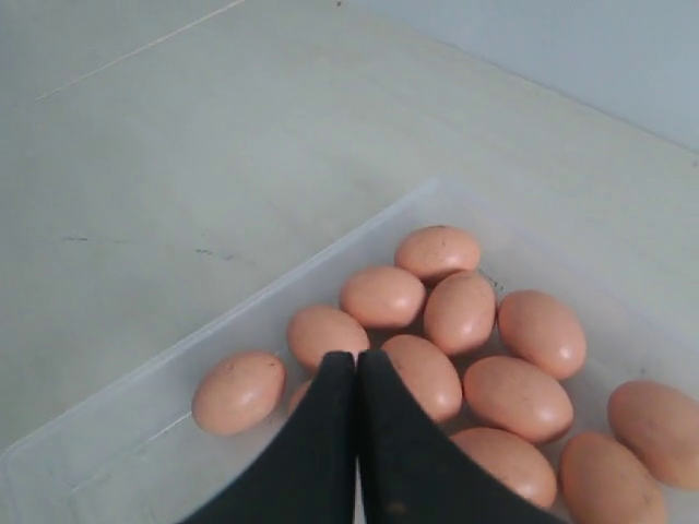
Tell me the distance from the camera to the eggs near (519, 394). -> about 286 mm
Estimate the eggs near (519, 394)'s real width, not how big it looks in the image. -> about 38 mm
